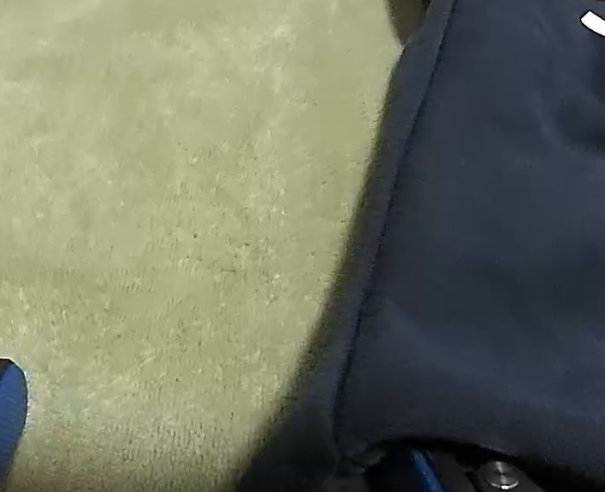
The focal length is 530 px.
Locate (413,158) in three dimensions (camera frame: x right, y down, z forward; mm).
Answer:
(34, -25, 155)

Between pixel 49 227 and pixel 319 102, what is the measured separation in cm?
10.1

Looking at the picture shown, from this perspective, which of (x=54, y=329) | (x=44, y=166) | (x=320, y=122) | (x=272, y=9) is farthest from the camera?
(x=272, y=9)

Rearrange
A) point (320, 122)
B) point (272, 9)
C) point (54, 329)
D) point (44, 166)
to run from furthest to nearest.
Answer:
point (272, 9)
point (320, 122)
point (44, 166)
point (54, 329)

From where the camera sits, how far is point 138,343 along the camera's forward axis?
0.384 ft

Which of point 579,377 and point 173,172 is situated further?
point 173,172

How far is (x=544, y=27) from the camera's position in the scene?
20.0 centimetres

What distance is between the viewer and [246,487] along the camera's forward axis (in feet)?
0.34

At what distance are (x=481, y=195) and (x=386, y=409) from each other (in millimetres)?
76

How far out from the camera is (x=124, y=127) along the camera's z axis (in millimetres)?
159

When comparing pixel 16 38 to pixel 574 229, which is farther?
pixel 16 38

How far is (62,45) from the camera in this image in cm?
18.4

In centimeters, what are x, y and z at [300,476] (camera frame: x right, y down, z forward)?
(0.1, 4.8, 10.3)

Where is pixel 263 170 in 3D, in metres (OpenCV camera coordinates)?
(-0.011, -0.022, 0.157)

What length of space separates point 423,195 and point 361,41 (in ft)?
0.33

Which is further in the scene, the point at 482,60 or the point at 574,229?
the point at 482,60

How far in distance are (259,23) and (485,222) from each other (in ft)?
0.43

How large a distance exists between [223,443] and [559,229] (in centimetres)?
11.5

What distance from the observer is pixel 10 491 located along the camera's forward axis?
9.0 cm

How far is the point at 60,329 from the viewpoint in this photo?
4.51 inches

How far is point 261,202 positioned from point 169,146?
0.04 m

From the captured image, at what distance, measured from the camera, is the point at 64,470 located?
96 millimetres

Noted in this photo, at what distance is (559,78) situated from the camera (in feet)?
0.62
